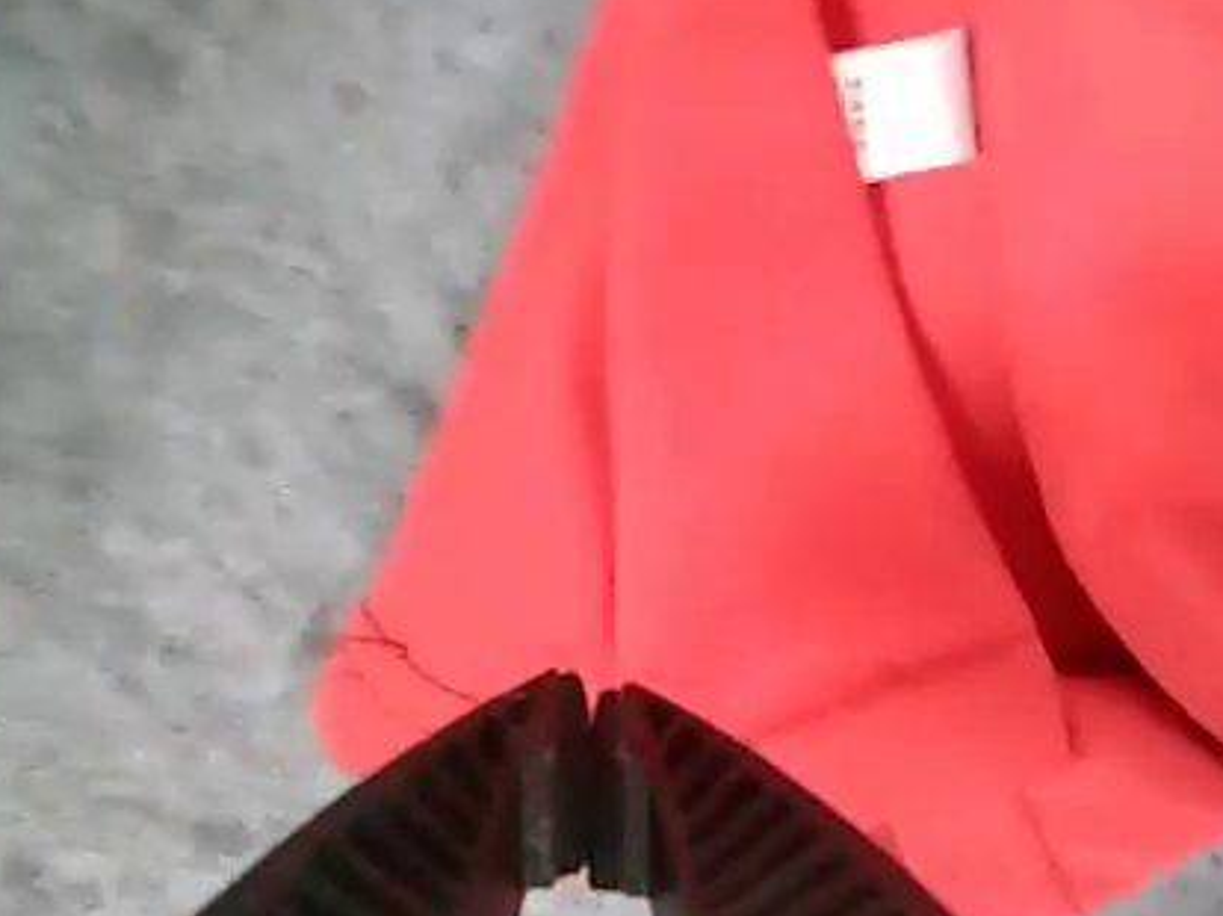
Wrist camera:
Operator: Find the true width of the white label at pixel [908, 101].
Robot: I'd say 1.6 cm.
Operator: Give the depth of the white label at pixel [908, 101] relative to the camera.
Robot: I'd estimate 17.0 cm.
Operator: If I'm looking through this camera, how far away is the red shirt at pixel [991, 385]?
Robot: Looks like 18.3 cm.
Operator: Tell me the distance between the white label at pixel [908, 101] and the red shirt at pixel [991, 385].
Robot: Roughly 4.0 cm.
